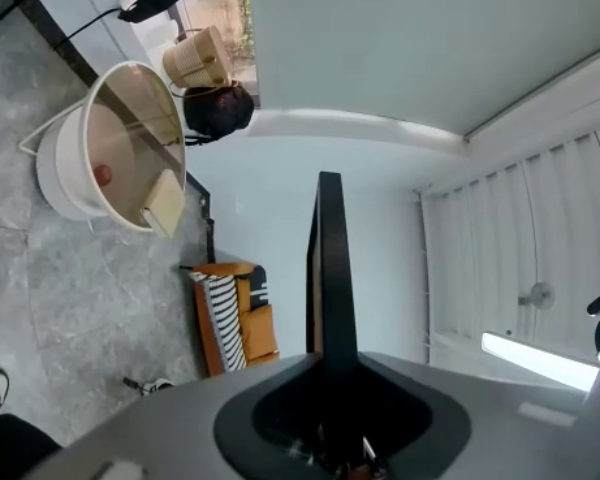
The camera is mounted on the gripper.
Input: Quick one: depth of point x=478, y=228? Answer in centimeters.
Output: 151.3 centimeters.
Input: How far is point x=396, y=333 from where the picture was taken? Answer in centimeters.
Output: Looks like 204.0 centimeters.
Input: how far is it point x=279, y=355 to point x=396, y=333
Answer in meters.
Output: Just about 1.423 meters.
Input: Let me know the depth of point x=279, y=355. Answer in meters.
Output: That's 1.911 meters.
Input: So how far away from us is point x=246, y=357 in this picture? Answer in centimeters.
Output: Depth: 167.2 centimeters.
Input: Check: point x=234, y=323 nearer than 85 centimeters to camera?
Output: no
